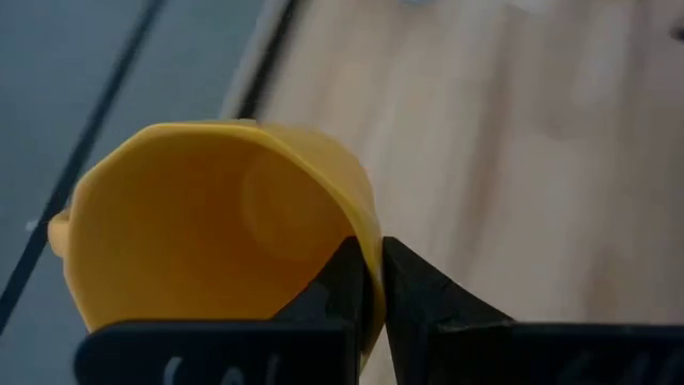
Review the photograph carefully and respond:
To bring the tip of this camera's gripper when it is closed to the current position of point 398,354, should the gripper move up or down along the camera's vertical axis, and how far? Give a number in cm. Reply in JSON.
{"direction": "down", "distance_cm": 1.9}

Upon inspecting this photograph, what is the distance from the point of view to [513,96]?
1.276ft

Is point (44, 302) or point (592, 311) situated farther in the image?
point (44, 302)

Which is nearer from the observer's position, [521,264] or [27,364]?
[521,264]

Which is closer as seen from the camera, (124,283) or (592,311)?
(124,283)

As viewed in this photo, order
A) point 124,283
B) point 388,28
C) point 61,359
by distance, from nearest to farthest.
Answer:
1. point 124,283
2. point 388,28
3. point 61,359

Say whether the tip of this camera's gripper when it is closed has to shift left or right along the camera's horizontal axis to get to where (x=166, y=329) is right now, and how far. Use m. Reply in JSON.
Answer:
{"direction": "left", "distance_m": 0.028}

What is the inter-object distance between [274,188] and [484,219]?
25.6 cm

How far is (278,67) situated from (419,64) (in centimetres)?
16.9

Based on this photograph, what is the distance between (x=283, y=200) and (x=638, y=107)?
0.412 m

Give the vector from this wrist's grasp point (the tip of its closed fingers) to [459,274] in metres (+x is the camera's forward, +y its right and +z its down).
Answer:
(0.238, 0.105, 0.059)

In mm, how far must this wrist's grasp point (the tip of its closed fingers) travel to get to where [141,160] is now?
82

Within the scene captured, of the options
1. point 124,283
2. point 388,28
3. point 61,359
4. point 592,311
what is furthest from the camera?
point 61,359

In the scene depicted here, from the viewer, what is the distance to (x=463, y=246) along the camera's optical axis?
0.354 meters

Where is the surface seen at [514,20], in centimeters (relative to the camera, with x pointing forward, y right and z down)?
(41.2, 20.4, -21.1)

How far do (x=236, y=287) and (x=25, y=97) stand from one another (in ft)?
6.345

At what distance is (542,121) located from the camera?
0.379 m

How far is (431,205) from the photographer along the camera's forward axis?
0.367 metres

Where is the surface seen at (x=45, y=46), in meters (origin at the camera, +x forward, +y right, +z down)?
(1.538, -1.343, -0.673)

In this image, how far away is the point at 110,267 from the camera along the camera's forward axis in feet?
0.363

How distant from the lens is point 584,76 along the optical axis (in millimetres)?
387

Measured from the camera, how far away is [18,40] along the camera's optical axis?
1561mm

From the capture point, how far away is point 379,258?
93mm

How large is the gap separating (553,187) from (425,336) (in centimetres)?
36.2

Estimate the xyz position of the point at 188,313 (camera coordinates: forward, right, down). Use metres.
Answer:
(0.129, -0.058, 0.044)

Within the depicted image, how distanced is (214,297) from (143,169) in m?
0.059

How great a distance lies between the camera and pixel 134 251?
0.397 ft
